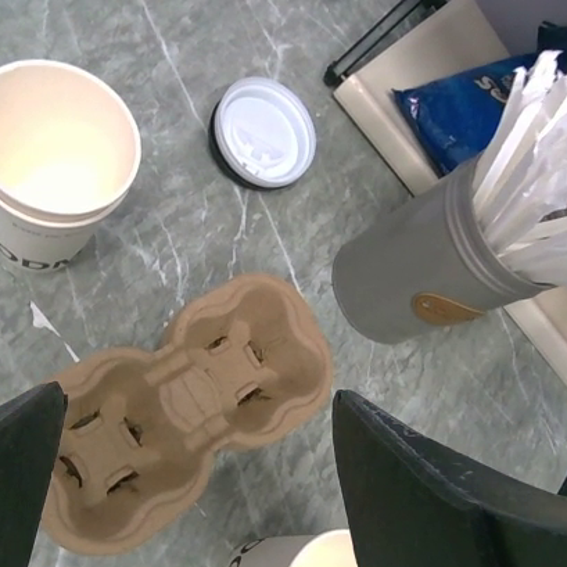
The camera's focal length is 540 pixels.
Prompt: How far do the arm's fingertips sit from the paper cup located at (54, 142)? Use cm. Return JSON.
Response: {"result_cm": 19.4}

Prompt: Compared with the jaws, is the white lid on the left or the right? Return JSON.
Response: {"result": "right"}

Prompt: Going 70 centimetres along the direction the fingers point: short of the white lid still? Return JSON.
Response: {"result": false}

